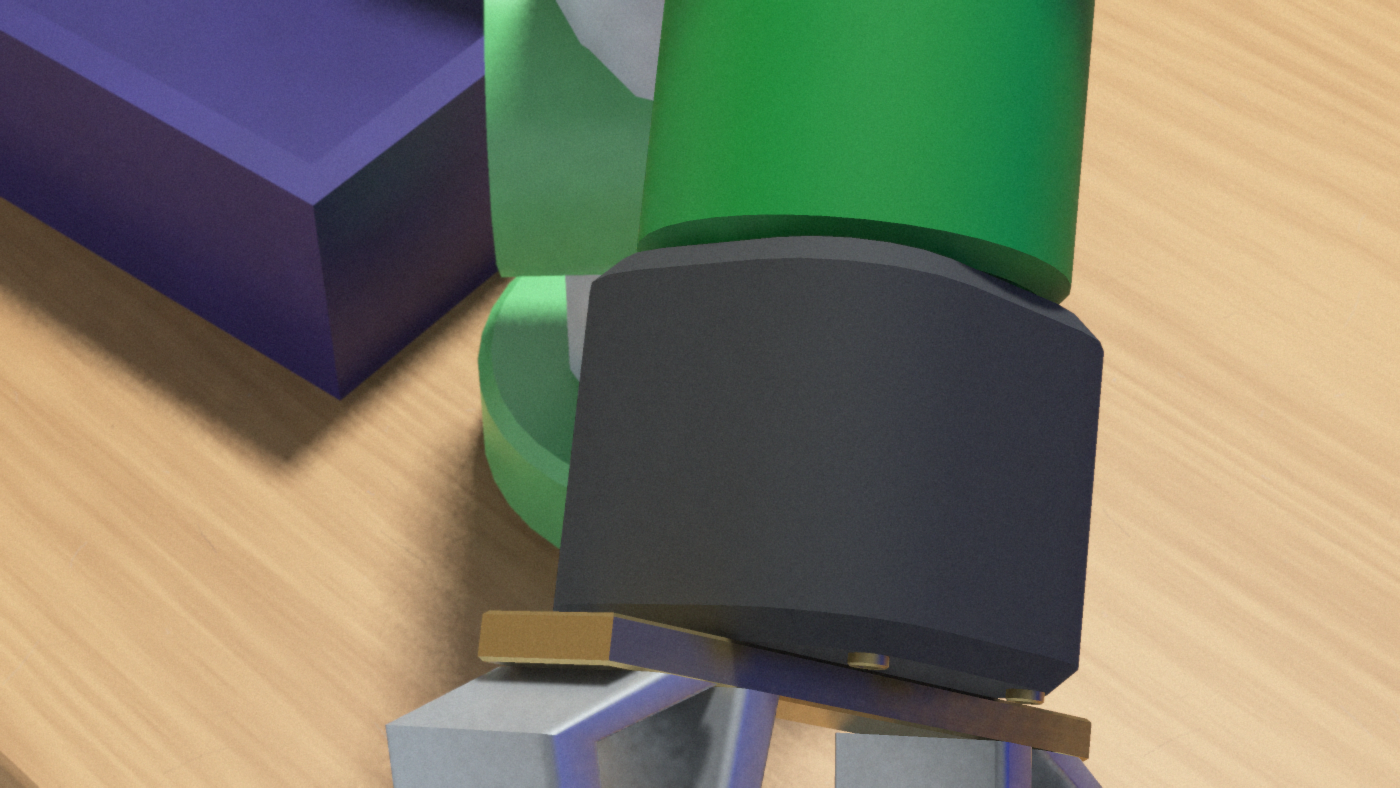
The additional distance from the camera to the point at (1327, 477), beyond the point at (774, 94), is 430 millimetres.
Along the camera's viewing axis, the point at (494, 25) is 656 millimetres out.
The estimated depth of the point at (209, 665) from the camera is 730 millimetres.
The estimated depth of the point at (1225, 748) from the camera is 710 millimetres.
